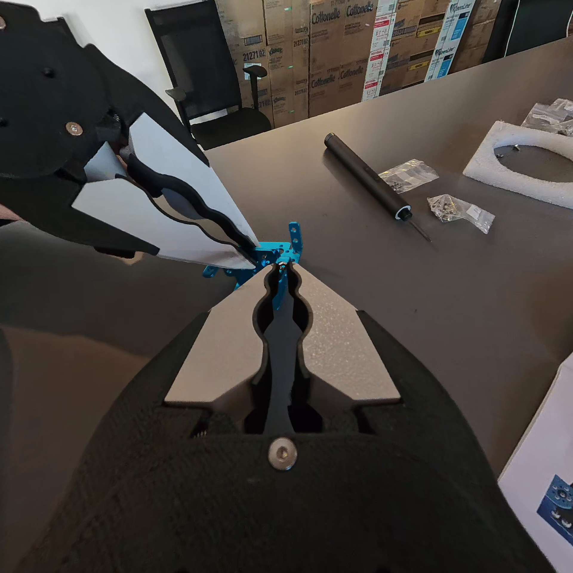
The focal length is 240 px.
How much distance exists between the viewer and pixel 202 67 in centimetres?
166.3

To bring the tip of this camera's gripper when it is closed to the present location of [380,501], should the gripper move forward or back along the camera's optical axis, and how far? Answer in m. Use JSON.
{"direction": "back", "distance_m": 0.109}

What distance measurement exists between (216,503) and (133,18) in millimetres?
2328

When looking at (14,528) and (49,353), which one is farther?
(49,353)

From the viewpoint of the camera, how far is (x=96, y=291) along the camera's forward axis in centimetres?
20.4

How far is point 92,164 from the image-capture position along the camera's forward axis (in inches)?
5.10

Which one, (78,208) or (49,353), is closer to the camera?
(78,208)

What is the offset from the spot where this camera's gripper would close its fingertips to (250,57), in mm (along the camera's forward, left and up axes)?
(1793, 289, 1841)

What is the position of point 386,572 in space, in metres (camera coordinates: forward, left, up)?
(0.037, -0.015, -0.044)

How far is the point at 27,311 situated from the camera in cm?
19.6

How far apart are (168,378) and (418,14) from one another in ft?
12.384

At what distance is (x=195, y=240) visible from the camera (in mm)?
142

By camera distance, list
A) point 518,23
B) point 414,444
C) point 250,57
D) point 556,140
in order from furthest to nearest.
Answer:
point 250,57 → point 518,23 → point 556,140 → point 414,444

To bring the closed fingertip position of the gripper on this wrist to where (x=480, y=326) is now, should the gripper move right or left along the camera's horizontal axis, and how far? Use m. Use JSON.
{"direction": "right", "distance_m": 0.138}

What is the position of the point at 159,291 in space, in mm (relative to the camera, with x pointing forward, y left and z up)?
(201, 106, -4)

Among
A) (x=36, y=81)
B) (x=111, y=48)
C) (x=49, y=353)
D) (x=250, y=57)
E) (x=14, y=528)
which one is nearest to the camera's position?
(x=36, y=81)

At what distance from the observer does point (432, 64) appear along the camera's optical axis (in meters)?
2.838

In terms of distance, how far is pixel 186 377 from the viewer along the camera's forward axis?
7.0 cm

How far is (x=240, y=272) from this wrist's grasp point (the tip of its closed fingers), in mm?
44

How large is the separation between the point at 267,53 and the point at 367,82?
1230mm

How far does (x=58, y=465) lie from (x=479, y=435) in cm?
23.8

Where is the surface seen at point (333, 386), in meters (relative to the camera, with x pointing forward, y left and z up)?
(0.067, -0.013, -0.028)

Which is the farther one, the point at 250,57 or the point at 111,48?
the point at 250,57

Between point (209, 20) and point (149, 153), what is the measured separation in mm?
2211

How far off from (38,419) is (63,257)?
0.478 feet

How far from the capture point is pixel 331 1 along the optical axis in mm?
1945

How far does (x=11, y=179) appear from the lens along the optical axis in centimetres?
10.1
